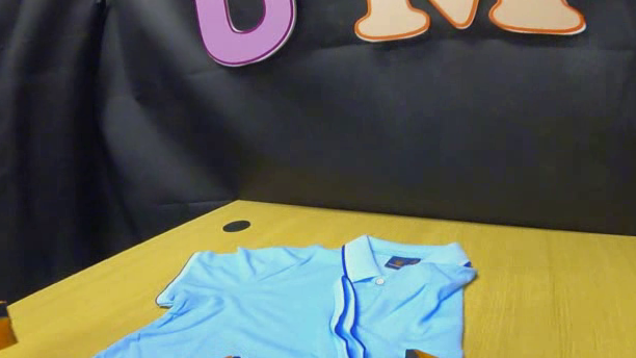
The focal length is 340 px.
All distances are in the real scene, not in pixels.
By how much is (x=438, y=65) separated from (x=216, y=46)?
43.8 centimetres

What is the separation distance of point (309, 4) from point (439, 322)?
0.581 m

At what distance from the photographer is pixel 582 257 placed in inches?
13.17

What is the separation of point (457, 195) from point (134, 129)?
2.585ft

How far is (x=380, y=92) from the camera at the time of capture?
519 mm

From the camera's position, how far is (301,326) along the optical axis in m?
0.307

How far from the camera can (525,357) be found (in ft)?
0.669

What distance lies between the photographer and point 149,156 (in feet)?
2.607

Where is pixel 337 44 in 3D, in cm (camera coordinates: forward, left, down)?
(52.4, -3.1, -26.2)

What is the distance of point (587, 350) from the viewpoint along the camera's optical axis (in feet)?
0.601

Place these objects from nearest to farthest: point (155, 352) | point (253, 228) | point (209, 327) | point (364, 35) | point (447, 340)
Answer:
1. point (447, 340)
2. point (155, 352)
3. point (209, 327)
4. point (364, 35)
5. point (253, 228)

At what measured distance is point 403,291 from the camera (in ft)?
1.050

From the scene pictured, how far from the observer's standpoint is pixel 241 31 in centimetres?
58.6

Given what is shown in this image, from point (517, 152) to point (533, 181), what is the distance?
0.058 metres

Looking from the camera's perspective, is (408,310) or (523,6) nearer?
(408,310)

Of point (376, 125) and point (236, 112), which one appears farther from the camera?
point (236, 112)

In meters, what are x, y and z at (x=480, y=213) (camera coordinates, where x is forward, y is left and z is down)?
(0.499, -0.269, 0.059)

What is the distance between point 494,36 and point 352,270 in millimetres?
433

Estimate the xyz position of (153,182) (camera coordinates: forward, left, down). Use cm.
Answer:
(81.4, 44.1, 0.0)

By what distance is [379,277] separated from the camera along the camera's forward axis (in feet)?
1.218

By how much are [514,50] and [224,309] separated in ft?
1.832

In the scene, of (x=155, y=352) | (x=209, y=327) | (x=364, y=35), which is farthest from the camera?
(x=364, y=35)

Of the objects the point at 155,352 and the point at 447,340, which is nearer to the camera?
the point at 447,340
